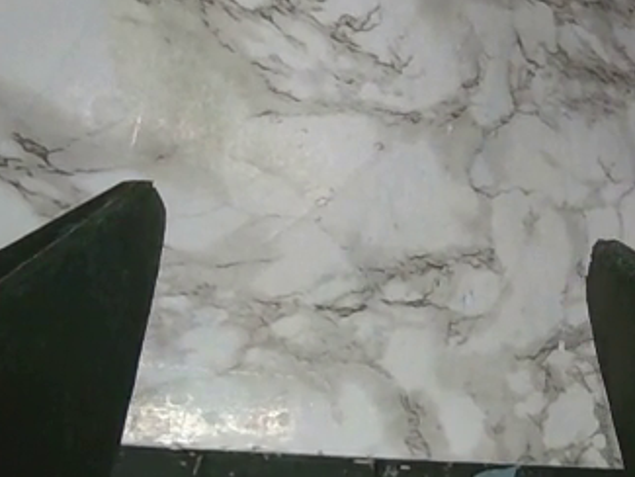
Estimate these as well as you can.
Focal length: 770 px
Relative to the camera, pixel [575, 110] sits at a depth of 473 millimeters.
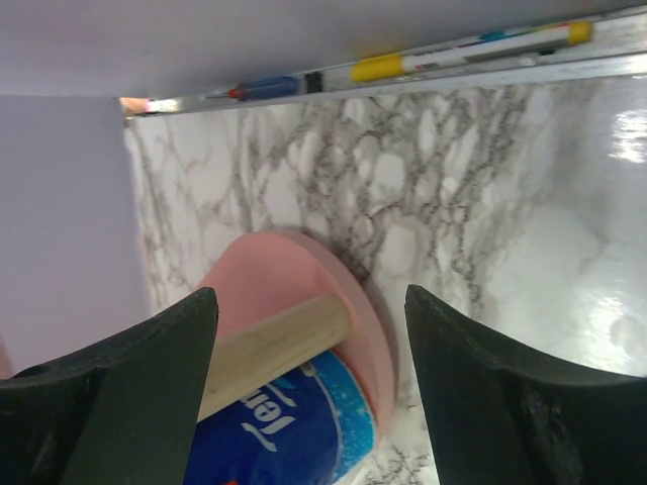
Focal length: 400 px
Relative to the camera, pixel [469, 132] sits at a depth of 190 millimeters.
